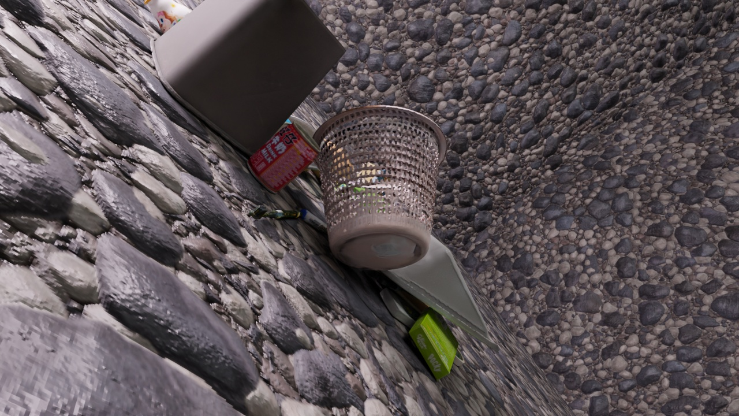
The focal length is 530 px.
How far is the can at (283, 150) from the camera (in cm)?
77.9
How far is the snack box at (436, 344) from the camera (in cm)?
87.0
